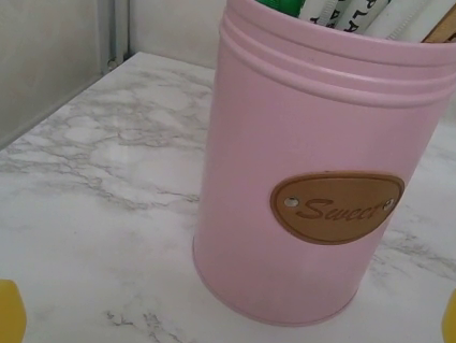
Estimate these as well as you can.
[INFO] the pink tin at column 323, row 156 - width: 0.090 metres
